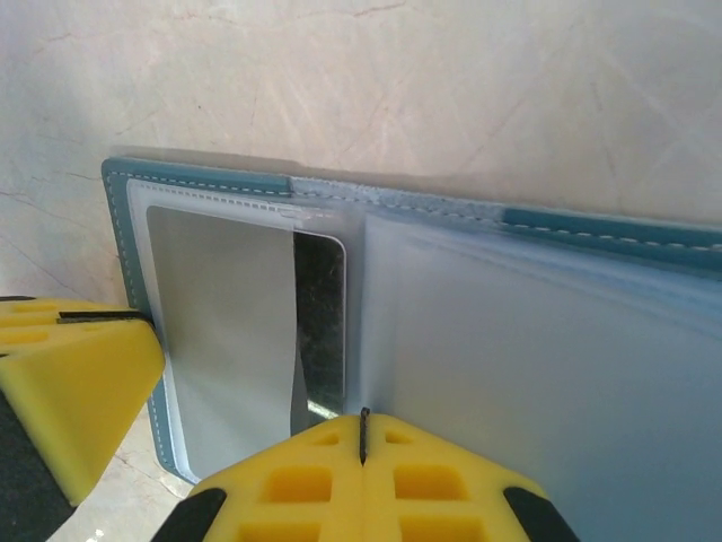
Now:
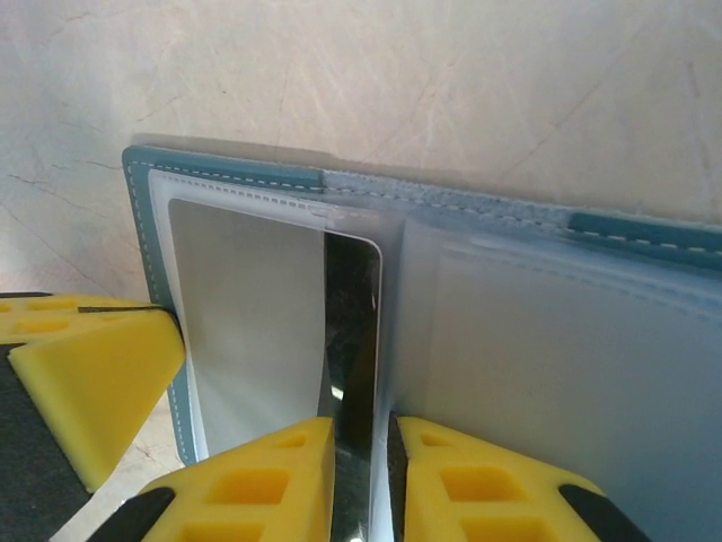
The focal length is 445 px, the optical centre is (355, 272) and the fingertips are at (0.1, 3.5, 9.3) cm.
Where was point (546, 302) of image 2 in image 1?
[489, 288]
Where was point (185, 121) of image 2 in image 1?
[163, 134]
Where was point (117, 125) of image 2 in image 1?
[97, 138]
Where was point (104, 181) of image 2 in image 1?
[83, 192]
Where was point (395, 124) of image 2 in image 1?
[354, 135]
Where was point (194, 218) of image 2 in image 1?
[172, 224]
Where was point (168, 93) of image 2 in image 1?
[146, 108]
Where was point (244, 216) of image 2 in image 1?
[219, 220]
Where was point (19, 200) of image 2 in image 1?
out of view
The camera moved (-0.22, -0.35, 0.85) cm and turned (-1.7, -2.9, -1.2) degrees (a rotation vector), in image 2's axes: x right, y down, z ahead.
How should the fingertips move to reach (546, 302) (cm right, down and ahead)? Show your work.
In image 1: (489, 288)
Lens distortion: small
Without the rotation = (489, 288) rotated by (1.7, 2.9, 1.2) degrees = (514, 278)
Parallax in x = 514 - 546 = -32 px
Pixels from centre = 514 - 355 = 159 px
Depth = (focal length · move right - pixels from centre · move ahead) / parallax = (445 · (-0.22) - 159 · 0.85) / (-32) = (-97.9 - 135.15) / (-32) = -233.05 / (-32) = 7.3 cm
Right of the camera = (x - centre x) · depth / focal length = (546 - 355) · 7.3 / 445 = 3.1 cm
Down from the camera = (y - centre y) · depth / focal length = (302 - 272) · 7.3 / 445 = 0.5 cm
Offset = (right, down, depth) - fingertips = (3.1, 0.5, 7.3) - (0.1, 3.5, 9.3) = (3.0, -3.0, -2.0) cm
Would the fingertips close on that exact spot? no
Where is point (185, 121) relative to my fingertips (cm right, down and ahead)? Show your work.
In image 1: (163, 134)
Lens distortion: small
Without the rotation = (163, 134) rotated by (1.7, 2.9, 1.2) degrees = (190, 119)
Parallax in x = 190 - 185 = 5 px, too small to triangulate
Estimated depth ≈ 9.7 cm
Right of the camera = (x - centre x) · depth / focal length = (185 - 355) · 9.7 / 445 = -3.7 cm
Down from the camera = (y - centre y) · depth / focal length = (121 - 272) · 9.7 / 445 = -3.3 cm
Offset = (right, down, depth) - fingertips = (-3.7, -3.3, 9.7) - (0.1, 3.5, 9.3) = (-3.8, -6.8, 0.4) cm
Would the fingertips close on that exact spot? no
